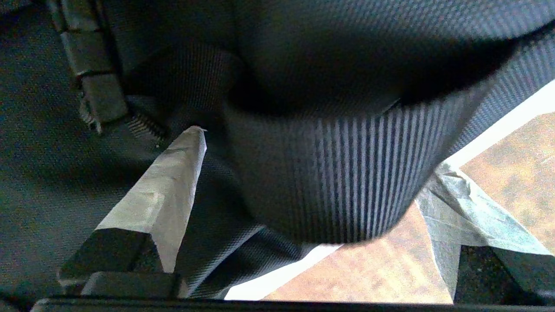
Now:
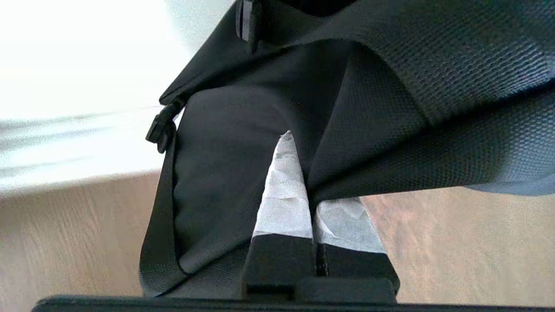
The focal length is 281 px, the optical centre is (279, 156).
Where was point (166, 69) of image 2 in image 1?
out of view
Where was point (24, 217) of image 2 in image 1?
out of view
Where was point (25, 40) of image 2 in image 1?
out of view
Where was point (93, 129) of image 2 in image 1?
out of view
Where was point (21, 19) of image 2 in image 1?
out of view
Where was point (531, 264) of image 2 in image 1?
out of view
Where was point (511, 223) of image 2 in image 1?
out of view
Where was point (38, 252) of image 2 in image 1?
out of view
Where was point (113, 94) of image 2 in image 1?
out of view
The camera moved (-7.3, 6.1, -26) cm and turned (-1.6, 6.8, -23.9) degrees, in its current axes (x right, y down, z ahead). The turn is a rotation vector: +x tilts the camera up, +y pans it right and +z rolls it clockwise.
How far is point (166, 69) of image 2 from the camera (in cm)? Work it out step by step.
In image 1: out of view, so can't triangulate
Estimated depth ≈ 43.6 cm
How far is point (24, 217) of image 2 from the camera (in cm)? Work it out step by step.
In image 1: out of view, so can't triangulate
Estimated depth ≈ 47.9 cm
